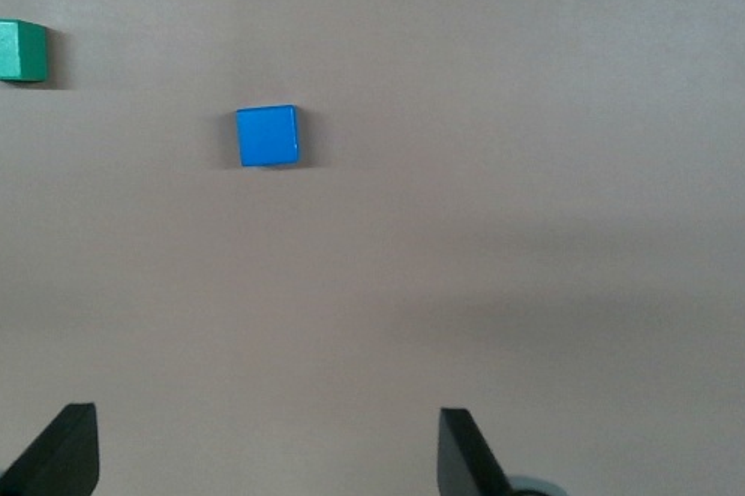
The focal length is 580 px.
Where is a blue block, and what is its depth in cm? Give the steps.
Location: (267, 126)
Endpoints: (266, 107), (270, 166)
Size in pixels = √((270 − 266)² + (166 − 107)²) = 59 px
Physical size ≈ 5.0 cm
Distance = focal length × physical size / size in pixels = 580 × 5.0 / 59 = 49.2 cm
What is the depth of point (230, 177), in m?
0.559
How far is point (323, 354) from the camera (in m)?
0.592
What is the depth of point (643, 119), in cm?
54.5
